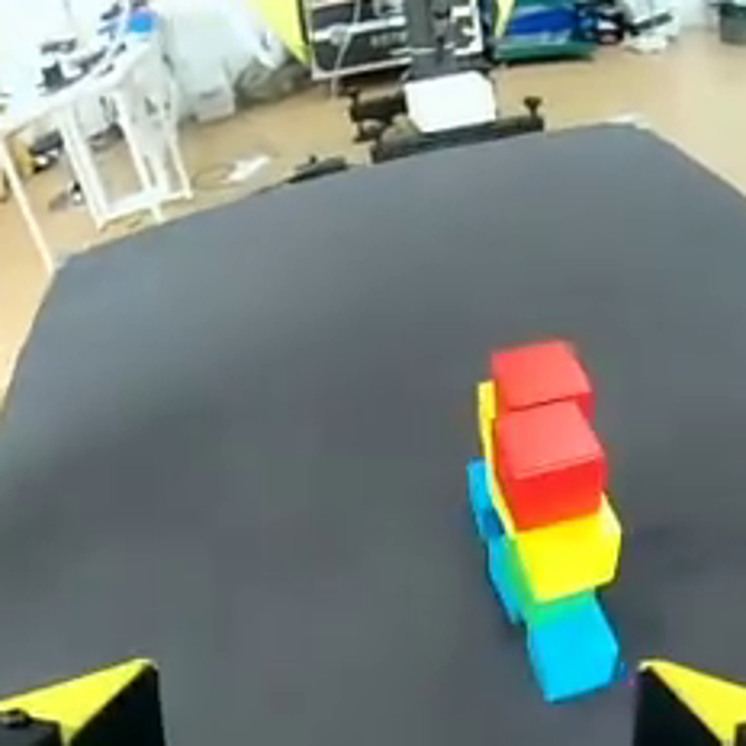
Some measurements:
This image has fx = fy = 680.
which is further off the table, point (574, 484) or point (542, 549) point (574, 484)
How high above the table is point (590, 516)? 9.0 centimeters
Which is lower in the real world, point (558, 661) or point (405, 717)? point (405, 717)
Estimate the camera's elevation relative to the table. 27.6 centimeters
